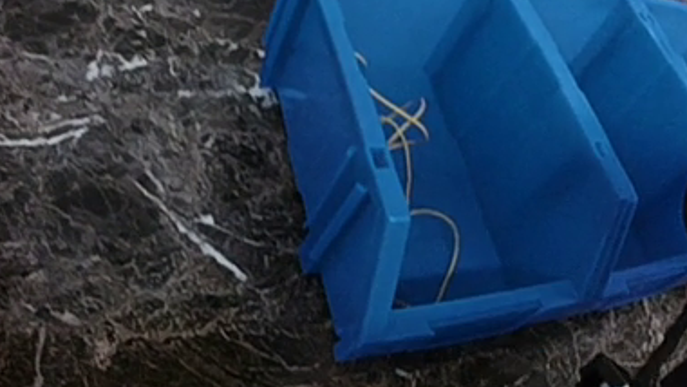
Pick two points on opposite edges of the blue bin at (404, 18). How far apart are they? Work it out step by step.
Real size ≈ 18.0 cm
Edges: (291, 153), (581, 91)
Size in pixels = √((581 − 291)² + (153 − 91)²) = 297 px
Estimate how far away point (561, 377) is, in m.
0.35
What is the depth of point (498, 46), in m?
0.40
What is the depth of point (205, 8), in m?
0.46
